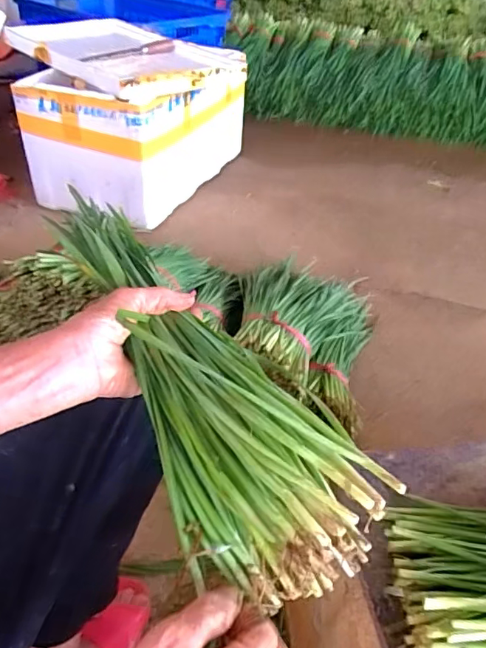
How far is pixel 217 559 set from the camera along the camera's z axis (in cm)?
33.7

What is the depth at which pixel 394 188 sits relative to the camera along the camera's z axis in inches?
65.28

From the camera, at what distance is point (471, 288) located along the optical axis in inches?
51.63

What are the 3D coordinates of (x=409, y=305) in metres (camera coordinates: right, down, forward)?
(0.385, -0.042, 1.179)

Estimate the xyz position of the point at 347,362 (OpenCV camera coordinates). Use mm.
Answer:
(191, 70, 933)

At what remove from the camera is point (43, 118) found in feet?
4.168

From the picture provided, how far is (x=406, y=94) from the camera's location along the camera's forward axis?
206.3 cm

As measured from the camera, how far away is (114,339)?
0.381m

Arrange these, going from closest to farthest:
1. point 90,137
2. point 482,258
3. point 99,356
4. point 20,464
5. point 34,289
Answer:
point 99,356
point 20,464
point 34,289
point 90,137
point 482,258

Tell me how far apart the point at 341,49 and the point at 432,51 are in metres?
0.372

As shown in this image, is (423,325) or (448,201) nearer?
(423,325)

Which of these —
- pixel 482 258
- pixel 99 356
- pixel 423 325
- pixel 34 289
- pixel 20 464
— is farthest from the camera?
pixel 482 258

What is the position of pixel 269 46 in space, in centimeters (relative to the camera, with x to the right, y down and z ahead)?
(11.6, -119.4, 219.0)

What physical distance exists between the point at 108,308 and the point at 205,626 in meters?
0.220

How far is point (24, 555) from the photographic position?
38.5 centimetres

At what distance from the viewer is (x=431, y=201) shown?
1613mm

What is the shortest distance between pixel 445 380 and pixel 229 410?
0.805 m

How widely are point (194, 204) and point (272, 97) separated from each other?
925mm

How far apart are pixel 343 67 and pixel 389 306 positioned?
1.409 m

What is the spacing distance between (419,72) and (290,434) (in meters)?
2.182

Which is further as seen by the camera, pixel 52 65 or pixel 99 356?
pixel 52 65

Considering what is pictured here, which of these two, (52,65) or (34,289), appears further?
(52,65)

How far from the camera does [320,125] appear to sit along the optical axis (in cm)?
213.9
